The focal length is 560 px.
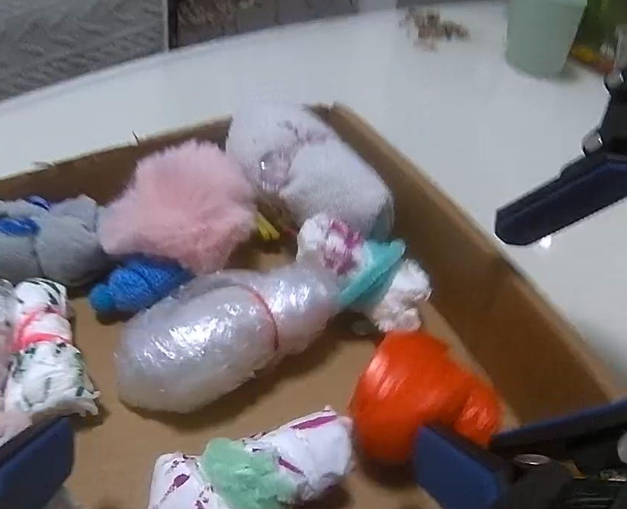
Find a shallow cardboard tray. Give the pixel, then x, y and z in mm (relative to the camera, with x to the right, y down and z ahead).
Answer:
(505,258), at (70, 0, 199)

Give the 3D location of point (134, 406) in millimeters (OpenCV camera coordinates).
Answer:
(-62, 52, 185)

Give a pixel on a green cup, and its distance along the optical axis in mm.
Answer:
(546, 25), 434 mm

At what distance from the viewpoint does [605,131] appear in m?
0.153

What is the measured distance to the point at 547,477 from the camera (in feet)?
0.320

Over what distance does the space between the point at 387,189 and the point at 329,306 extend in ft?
0.190

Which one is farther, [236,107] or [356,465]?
[236,107]

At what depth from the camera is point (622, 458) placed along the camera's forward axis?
10.9 cm

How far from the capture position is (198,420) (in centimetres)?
19.0

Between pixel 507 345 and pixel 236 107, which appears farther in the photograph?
pixel 236 107

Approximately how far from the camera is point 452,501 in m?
0.127

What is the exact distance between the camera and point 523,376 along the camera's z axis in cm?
19.9

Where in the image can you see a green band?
(253, 483)

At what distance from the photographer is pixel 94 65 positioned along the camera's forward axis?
1015mm

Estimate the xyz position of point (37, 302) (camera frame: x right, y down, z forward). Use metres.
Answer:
(-0.103, 0.017, 0.196)

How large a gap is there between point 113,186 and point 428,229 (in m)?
0.143

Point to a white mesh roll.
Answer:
(310, 164)

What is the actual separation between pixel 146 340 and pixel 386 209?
0.105 metres

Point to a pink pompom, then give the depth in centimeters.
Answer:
(182, 216), 20.8 centimeters

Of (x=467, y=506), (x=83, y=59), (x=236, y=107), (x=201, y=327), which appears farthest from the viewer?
(x=83, y=59)

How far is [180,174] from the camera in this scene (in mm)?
214

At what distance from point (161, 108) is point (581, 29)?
1.332 feet
